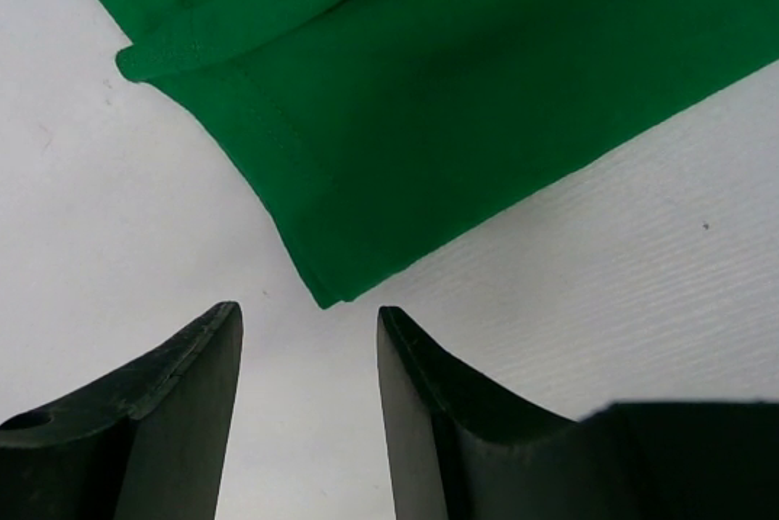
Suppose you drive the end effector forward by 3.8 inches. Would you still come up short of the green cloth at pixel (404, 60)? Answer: Nope
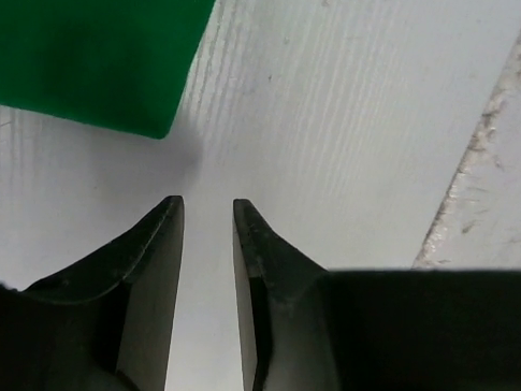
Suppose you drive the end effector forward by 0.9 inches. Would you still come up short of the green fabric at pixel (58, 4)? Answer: Yep
